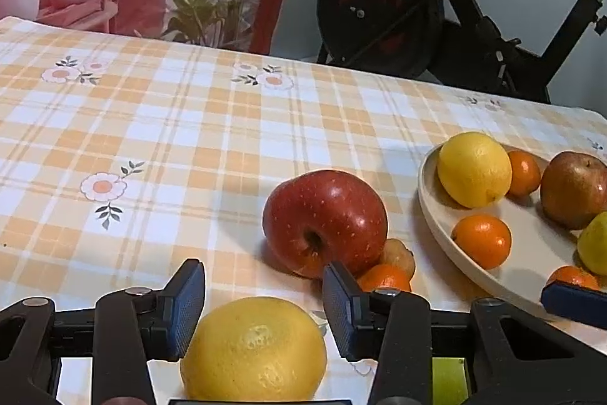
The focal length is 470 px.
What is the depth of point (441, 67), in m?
1.345
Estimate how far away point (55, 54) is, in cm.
45.1
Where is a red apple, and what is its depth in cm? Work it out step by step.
Location: (327, 215)
Edges: (263, 228), (386, 219)
Size in the image = √((386 − 263)² + (228 − 219)²) = 123 px
True size ≈ 6.5 cm
Depth = focal length × true size / size in the image = 470 × 6.5 / 123 = 24.8 cm
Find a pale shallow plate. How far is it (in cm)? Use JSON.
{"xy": [543, 246], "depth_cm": 30.2}
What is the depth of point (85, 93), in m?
0.391
